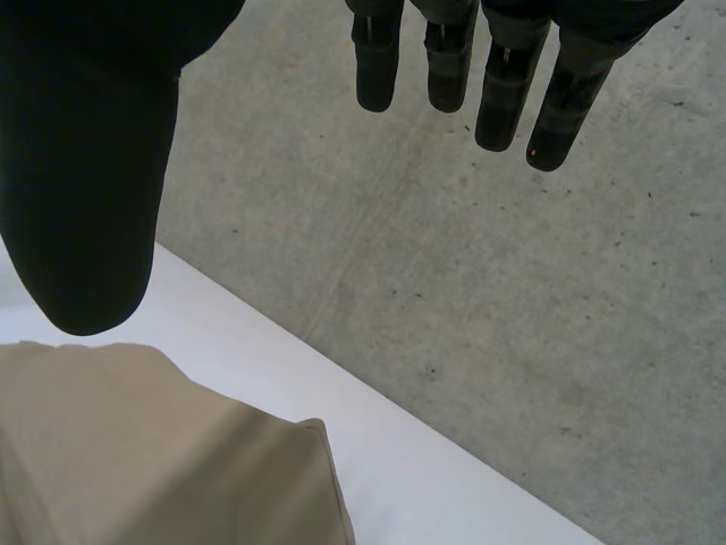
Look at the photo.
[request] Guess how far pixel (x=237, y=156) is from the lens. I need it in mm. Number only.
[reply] 803
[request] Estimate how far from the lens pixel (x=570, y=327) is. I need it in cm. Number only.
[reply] 62.8
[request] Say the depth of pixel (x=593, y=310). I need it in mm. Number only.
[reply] 619
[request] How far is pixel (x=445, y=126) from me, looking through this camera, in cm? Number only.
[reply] 68.4
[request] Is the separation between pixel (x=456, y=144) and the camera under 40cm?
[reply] No.
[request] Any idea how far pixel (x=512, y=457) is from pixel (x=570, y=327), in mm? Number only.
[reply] 209
